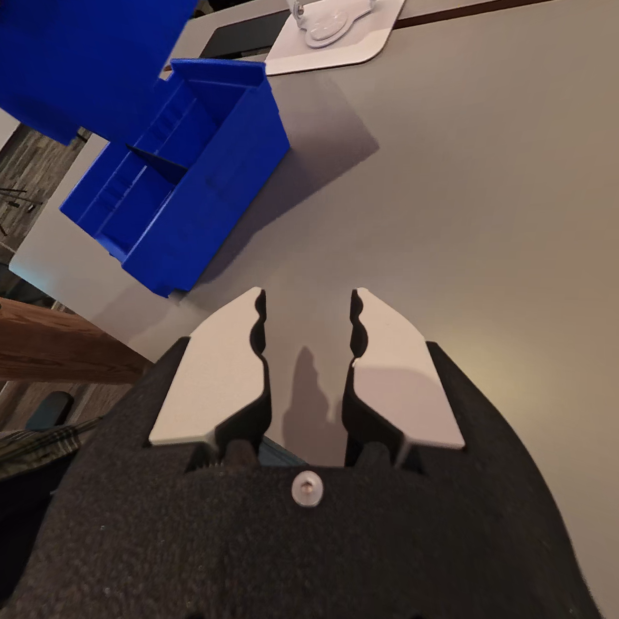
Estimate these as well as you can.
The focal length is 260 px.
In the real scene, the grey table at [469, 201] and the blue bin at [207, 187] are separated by 29.0 cm, point to point.
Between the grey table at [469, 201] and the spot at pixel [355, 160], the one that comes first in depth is the grey table at [469, 201].
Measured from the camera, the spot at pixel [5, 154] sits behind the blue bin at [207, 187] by 317.2 cm.
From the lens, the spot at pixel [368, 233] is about 29.7 cm away.
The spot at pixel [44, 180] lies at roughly 273.7 cm from the camera.
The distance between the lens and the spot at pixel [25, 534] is 27.1 cm.
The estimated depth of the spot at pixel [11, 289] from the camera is 200.4 cm.
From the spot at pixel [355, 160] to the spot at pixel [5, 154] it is 552.4 cm.
